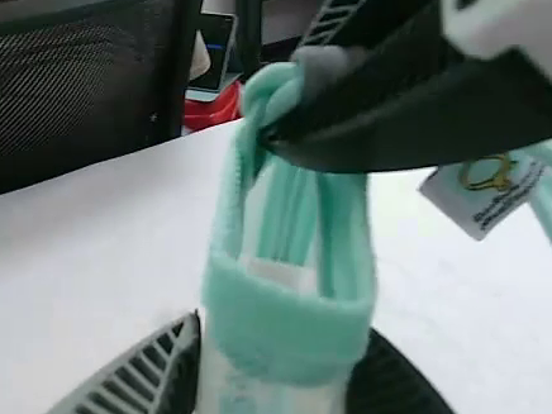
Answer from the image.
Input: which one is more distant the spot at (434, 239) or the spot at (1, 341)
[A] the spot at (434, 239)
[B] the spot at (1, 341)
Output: [A] the spot at (434, 239)
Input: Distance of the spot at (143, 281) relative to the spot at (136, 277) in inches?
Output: 0.3 inches
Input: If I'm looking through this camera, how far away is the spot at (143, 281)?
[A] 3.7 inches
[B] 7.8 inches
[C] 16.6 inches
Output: [C] 16.6 inches
